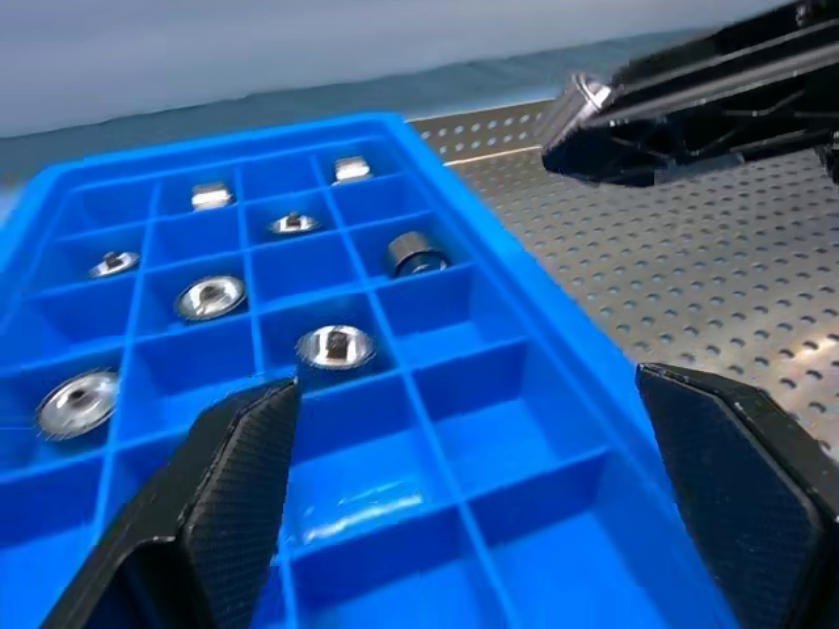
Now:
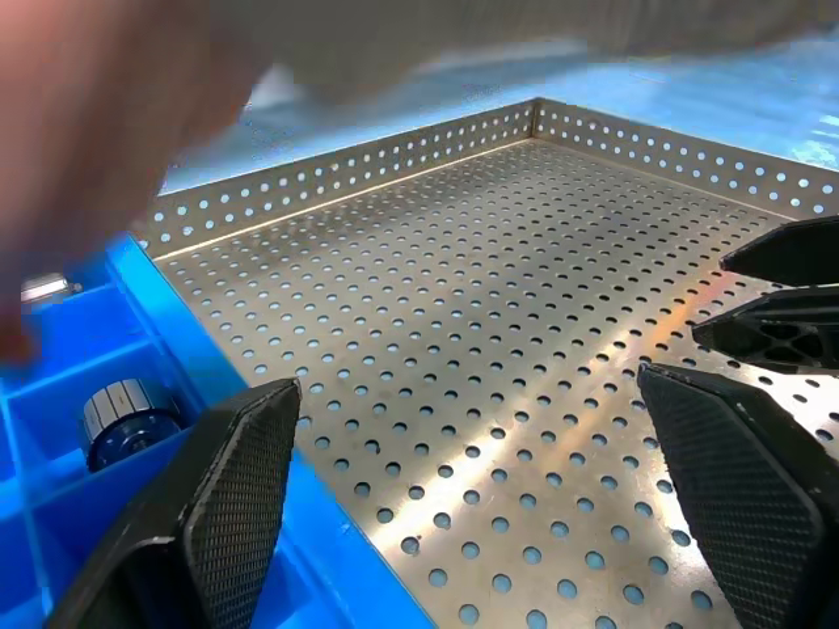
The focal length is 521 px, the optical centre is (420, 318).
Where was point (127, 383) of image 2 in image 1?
[417, 233]
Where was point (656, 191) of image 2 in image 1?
out of view
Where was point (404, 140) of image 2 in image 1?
hidden
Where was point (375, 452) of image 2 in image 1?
hidden
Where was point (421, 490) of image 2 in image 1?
hidden
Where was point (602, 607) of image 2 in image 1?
hidden
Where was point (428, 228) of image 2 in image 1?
hidden
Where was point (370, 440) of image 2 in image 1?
hidden
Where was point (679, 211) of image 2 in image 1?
out of view
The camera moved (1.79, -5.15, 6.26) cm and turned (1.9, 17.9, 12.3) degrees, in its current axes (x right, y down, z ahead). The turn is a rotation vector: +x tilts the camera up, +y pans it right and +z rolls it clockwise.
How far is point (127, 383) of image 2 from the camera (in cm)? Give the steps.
Match in image 1: (417, 233)
Lens distortion: small
Without the rotation = (417, 233) rotated by (-1.9, -17.9, -12.3) degrees = (232, 267)
Shift in y = 267 - 383 = -116 px
Pixels from centre = 267 - 318 = -51 px
Depth = (focal length * move down - pixels from centre * move ahead) / shift = (521 * (-5.15) - (-51) * 6.26) / (-116) = (-2683.15 - (-319.26)) / (-116) = -2363.89 / (-116) = 20.4 cm
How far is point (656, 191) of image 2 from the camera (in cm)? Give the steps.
Match in image 1: out of view, so can't triangulate
Depth ~ 43.5 cm
